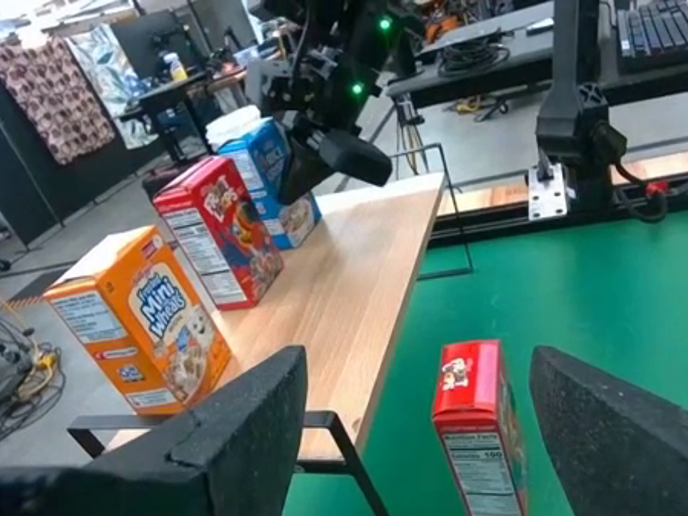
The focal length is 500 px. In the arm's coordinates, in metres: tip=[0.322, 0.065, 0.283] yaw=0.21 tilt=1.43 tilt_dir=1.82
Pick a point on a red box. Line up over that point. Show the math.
Red box: at (206, 205)
Where the gripper would land: below the image
Error right in the image ≈ -0.167 m
Error up in the image ≈ 0.306 m
Image right, in the arm's axes = (cos(yaw), sin(yaw)) = (cos(0.21), sin(0.21)) = (0.978, 0.208)
Image up, in the arm's axes = (-sin(yaw), cos(yaw)) = (-0.208, 0.978)
Move = error right · image right + error up · image up = -0.167 · (0.978, 0.208) + 0.306 · (-0.208, 0.978) = (-0.227, 0.265) m
Goal = tip + move = (0.322, 0.065) + (-0.227, 0.265) = (0.095, 0.330) m
Length of the move = √((-0.227)² + 0.265²) = 0.349 m
Lined up already (within 0.02 m)? 0.349 ≥ 0.02, so no
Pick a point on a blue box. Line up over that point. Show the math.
Blue box: at (256, 150)
Where the gripper would land: below the image
Error right in the image ≈ -0.138 m
Error up in the image ≈ 0.405 m
Image right, in the arm's axes = (cos(yaw), sin(yaw)) = (cos(0.21), sin(0.21)) = (0.978, 0.208)
Image up, in the arm's axes = (-sin(yaw), cos(yaw)) = (-0.208, 0.978)
Move = error right · image right + error up · image up = -0.138 · (0.978, 0.208) + 0.405 · (-0.208, 0.978) = (-0.219, 0.367) m
Goal = tip + move = (0.322, 0.065) + (-0.219, 0.367) = (0.103, 0.432) m
Length of the move = √((-0.219)² + 0.367²) = 0.427 m
Lined up already (within 0.02 m)? 0.427 ≥ 0.02, so no
